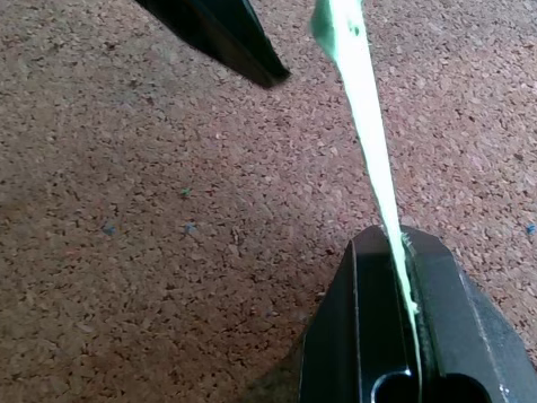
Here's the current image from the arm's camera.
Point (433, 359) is 3.8 centimeters above the table.
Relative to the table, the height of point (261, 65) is 3.2 centimeters.
